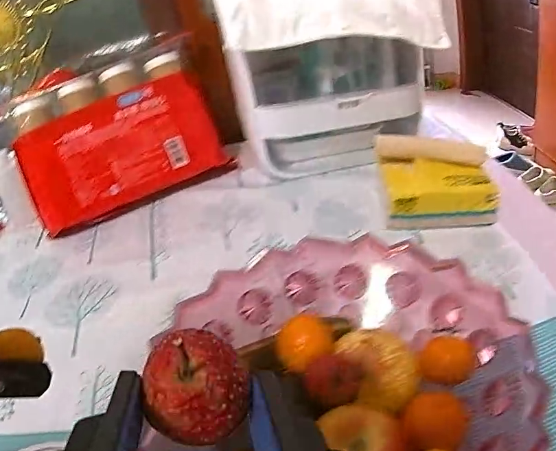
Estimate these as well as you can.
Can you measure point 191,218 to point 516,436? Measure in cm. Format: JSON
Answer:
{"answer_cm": 44.6}
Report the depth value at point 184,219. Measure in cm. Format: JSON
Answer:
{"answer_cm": 53.9}
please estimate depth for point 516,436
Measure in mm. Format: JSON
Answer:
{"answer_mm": 202}
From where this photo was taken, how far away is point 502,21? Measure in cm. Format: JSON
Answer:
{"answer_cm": 243.9}
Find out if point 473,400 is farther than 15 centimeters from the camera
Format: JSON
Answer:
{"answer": true}
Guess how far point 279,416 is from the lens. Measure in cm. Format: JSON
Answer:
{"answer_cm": 9.0}
